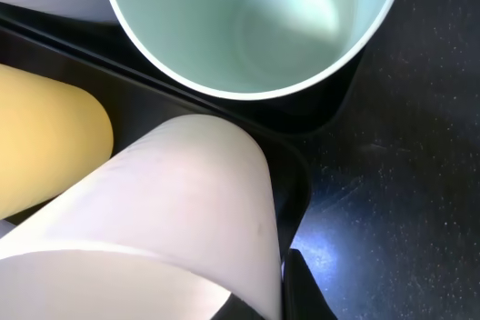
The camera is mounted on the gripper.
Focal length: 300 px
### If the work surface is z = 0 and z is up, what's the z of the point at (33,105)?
approximately 4.5 cm

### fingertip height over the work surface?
approximately 6.4 cm

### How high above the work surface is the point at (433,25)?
approximately 0.0 cm

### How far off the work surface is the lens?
approximately 15.6 cm

